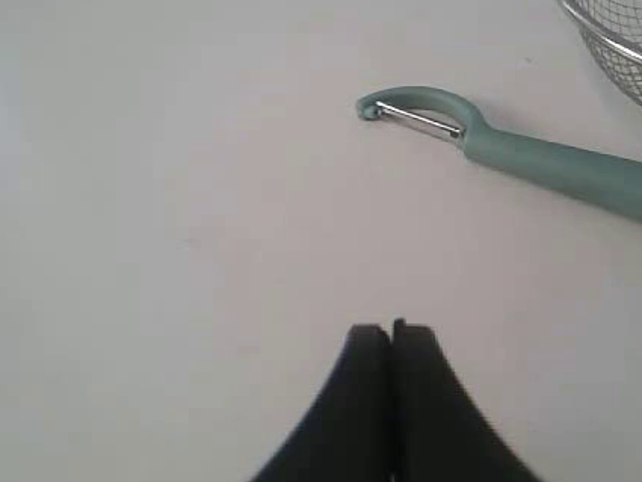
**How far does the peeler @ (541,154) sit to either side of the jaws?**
right: 6.9 centimeters

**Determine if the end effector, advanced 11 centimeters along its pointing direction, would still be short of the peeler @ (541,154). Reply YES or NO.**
YES

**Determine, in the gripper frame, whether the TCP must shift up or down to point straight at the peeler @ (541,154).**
down

